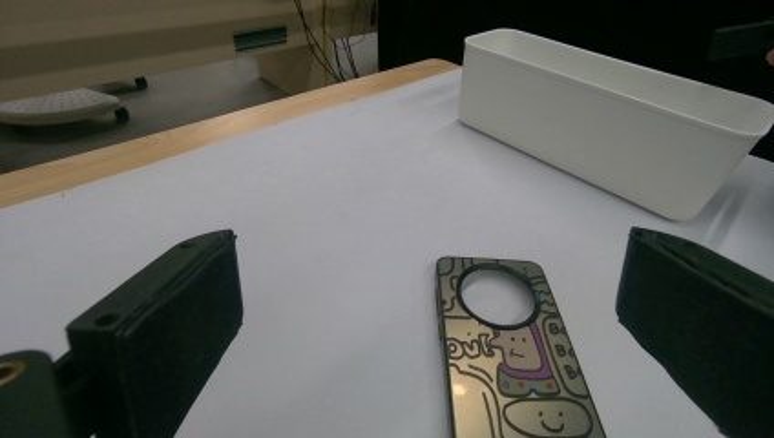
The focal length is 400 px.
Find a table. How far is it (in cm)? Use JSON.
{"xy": [331, 208], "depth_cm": 34.2}
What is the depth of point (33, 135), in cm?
151.3
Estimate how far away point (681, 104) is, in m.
0.382
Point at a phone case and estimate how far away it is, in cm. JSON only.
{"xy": [512, 358], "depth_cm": 22.9}
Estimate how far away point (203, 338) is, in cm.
7.2
